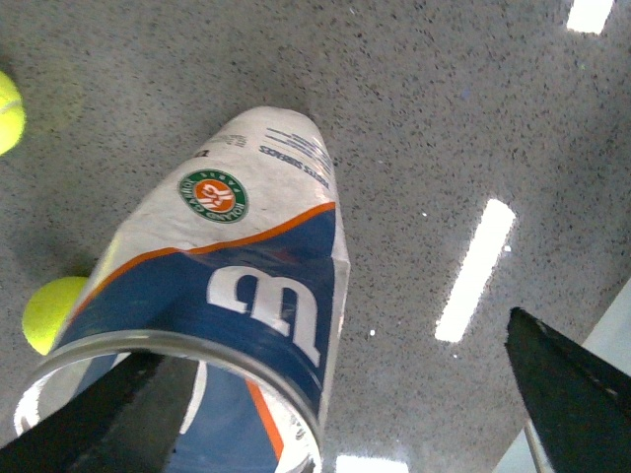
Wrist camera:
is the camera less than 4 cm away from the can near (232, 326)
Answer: no
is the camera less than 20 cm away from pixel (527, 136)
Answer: no
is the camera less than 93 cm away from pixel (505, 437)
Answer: yes
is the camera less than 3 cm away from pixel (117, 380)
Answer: no
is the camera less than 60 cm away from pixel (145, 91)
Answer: yes
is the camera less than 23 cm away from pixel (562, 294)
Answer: no
